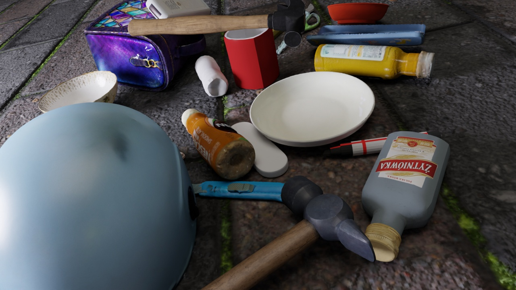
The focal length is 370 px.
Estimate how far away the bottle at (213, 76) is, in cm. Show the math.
Edge pixels: (202, 55), (221, 96)
Real size parallel to the image plane ≈ 8.6 cm
Size in pixels = sqrt((221 - 202)^2 + (96 - 55)^2) = 45 px
Depth = focal length * real size / size in pixels = 370 * 8.6 / 45 = 70.7 cm
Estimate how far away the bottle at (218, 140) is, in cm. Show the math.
Edge pixels: (186, 110), (248, 172)
Real size parallel to the image plane ≈ 12.7 cm
Size in pixels = sqrt((248 - 186)^2 + (172 - 110)^2) = 88 px
Depth = focal length * real size / size in pixels = 370 * 12.7 / 88 = 53.4 cm
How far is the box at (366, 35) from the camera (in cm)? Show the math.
Edge pixels: (308, 35), (424, 35)
Real size parallel to the image plane ≈ 22.4 cm
Size in pixels = 424 - 308 = 116 px
Depth = focal length * real size / size in pixels = 370 * 22.4 / 116 = 71.4 cm
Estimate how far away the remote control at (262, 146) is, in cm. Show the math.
Edge pixels: (232, 125), (282, 174)
Real size parallel to the image plane ≈ 10.1 cm
Size in pixels = sqrt((282 - 232)^2 + (174 - 125)^2) = 70 px
Depth = focal length * real size / size in pixels = 370 * 10.1 / 70 = 53.4 cm
